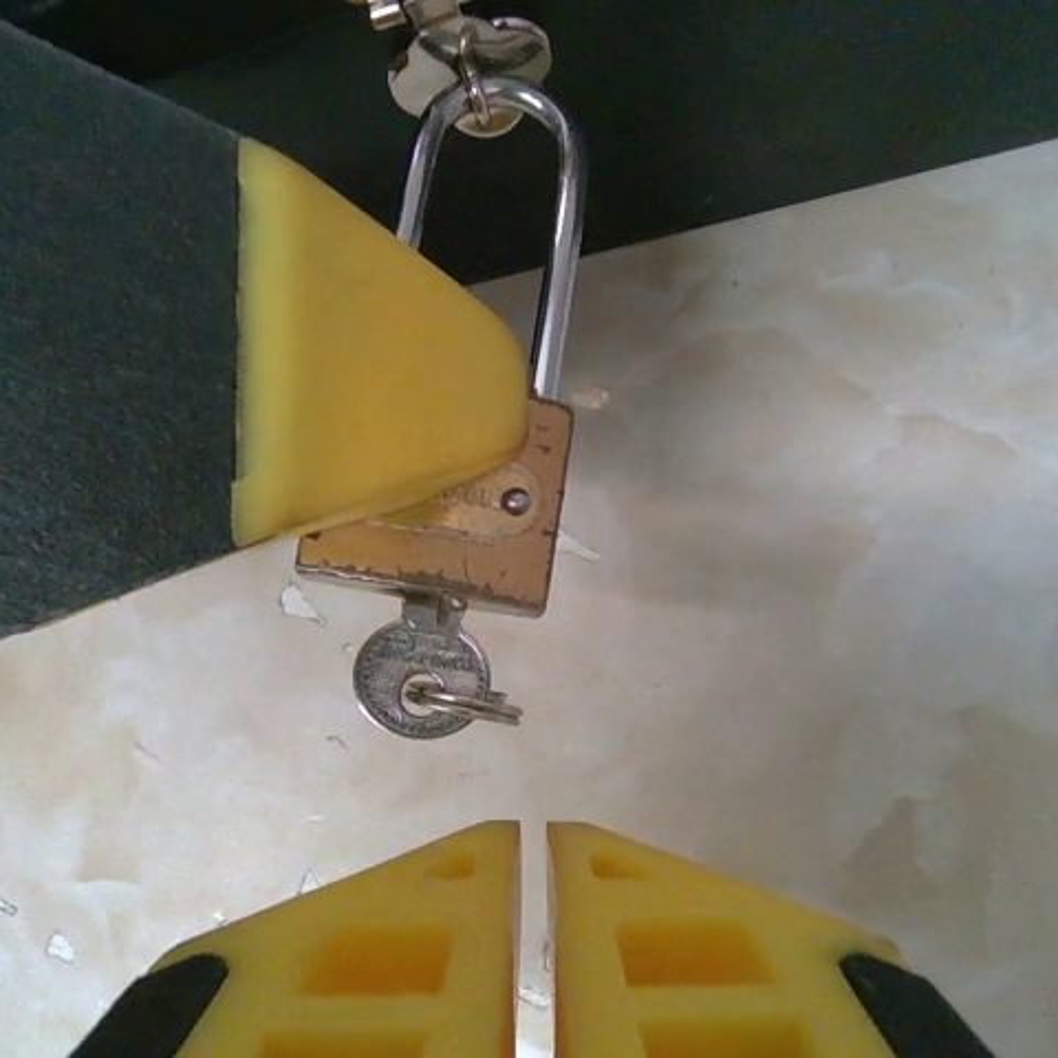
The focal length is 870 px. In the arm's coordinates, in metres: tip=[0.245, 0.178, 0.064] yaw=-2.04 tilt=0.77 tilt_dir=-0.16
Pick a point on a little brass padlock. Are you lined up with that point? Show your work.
Little brass padlock: at (466, 532)
Spot straight below the gripper: (627, 834)
Error right in the picture ≈ -0.006 m
Error up in the picture ≈ 0.036 m
Picture right, in the arm's axes = (cos(yaw), sin(yaw)) = (cos(-2.04), sin(-2.04)) = (-0.452, -0.892)
Picture up, in the arm's axes = (-sin(yaw), cos(yaw)) = (0.892, -0.452)
Move = error right × picture right + error up × picture up = -0.006 × (-0.452, -0.892) + 0.036 × (0.892, -0.452) = (0.035, -0.011) m
Goal = tip + move = (0.245, 0.178) + (0.035, -0.011) = (0.280, 0.167) m
Length of the move = √(0.035² + (-0.011)²) = 0.037 m
Lined up (within 0.02 m)? 0.037 ≥ 0.02, so no
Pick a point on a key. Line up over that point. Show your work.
Key: at (417, 673)
Spot straight below the gripper: (627, 834)
Error right in the picture ≈ -0.015 m
Error up in the picture ≈ 0.021 m
Picture right, in the arm's axes = (cos(yaw), sin(yaw)) = (cos(-2.04), sin(-2.04)) = (-0.452, -0.892)
Picture up, in the arm's axes = (-sin(yaw), cos(yaw)) = (0.892, -0.452)
Move = error right × picture right + error up × picture up = -0.015 × (-0.452, -0.892) + 0.021 × (0.892, -0.452) = (0.026, 0.004) m
Goal = tip + move = (0.245, 0.178) + (0.026, 0.004) = (0.271, 0.182) m
Length of the move = √(0.026² + 0.004²) = 0.026 m
Already lined up (within 0.02 m)? 0.026 ≥ 0.02, so no
